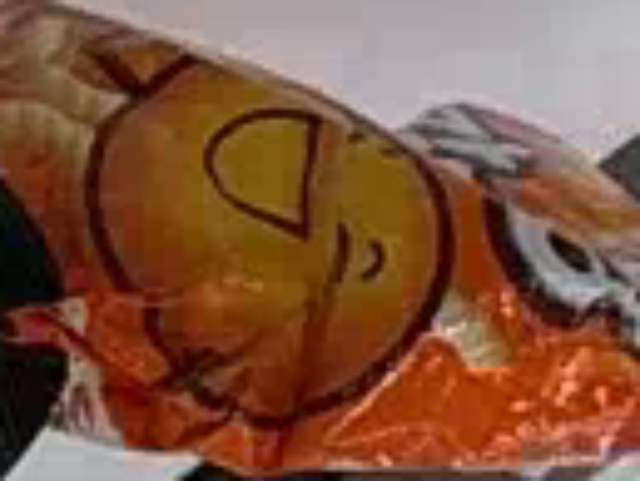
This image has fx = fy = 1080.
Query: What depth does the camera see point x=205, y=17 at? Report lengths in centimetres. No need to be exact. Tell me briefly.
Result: The camera sees point x=205, y=17 at a depth of 37 cm.
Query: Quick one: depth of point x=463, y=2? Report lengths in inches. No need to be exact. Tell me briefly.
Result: From the viewpoint of this photo, point x=463, y=2 is 16 in away.
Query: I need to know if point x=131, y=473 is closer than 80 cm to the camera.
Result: Yes.
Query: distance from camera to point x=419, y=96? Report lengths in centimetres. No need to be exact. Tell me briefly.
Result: Point x=419, y=96 appears at a camera distance of 45 cm.
